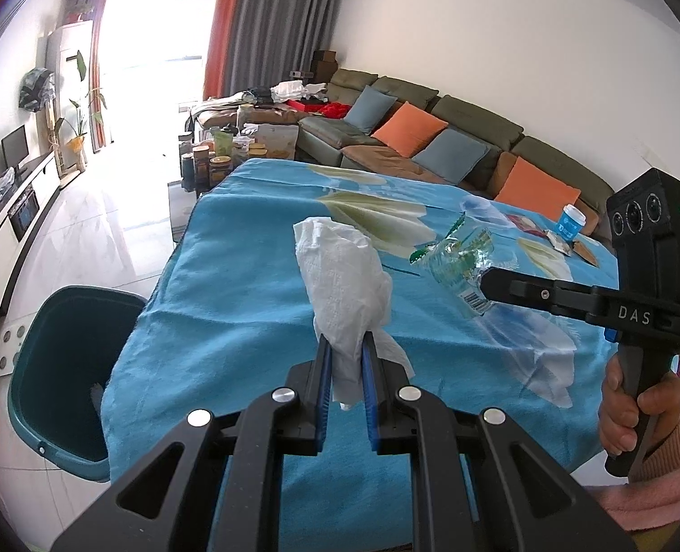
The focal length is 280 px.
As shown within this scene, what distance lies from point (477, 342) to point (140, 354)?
23.5cm

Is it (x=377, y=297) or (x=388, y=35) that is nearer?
(x=377, y=297)

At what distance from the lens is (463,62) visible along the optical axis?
136.2cm

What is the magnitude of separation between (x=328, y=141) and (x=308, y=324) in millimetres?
1743

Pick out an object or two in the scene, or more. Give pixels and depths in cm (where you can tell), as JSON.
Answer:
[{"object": "blue flowered cloth", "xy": [233, 296], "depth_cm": 17.6}, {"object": "long sofa", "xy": [476, 122], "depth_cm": 135.1}, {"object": "crumpled white tissue", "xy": [345, 278], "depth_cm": 12.1}, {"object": "blue-and-white paper cup", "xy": [571, 220], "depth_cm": 38.0}, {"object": "teal bin", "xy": [48, 377]}]

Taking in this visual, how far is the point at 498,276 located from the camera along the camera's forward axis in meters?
0.140

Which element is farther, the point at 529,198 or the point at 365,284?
the point at 529,198

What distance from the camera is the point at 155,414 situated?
0.361 ft

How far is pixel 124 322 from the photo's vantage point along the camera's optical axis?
22.0cm

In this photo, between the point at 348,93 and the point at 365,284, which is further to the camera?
the point at 348,93

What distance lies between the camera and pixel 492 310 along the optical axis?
22.3 cm

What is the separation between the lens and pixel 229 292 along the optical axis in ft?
0.584

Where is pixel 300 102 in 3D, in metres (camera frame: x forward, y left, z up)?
(2.079, 0.360, 1.529)

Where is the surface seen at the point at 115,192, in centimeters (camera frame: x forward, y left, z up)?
(144.8, 164.1, 60.1)

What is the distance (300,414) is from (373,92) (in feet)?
7.309

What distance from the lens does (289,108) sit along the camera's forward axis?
201.5 centimetres

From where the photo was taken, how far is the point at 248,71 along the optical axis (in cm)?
232.4

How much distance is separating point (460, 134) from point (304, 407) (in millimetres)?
1663
